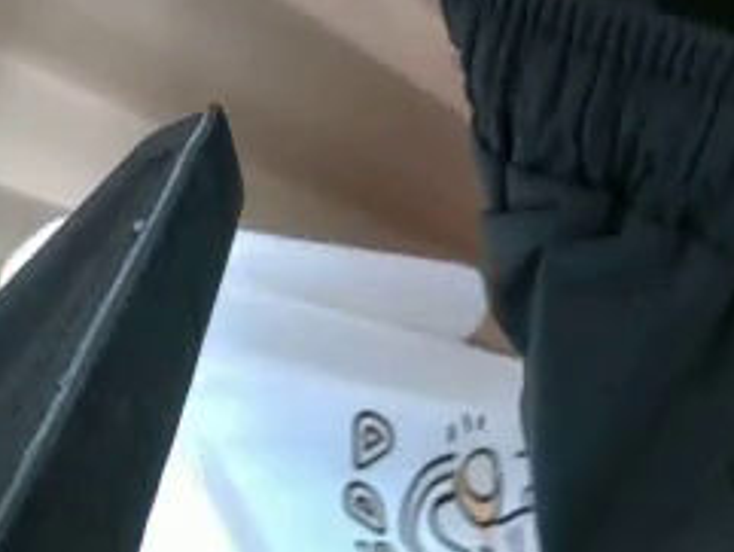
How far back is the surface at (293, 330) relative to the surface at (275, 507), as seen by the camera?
8.5 cm

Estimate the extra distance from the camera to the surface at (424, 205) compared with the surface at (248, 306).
32.6 cm

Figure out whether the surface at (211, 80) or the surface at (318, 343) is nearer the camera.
The surface at (318, 343)

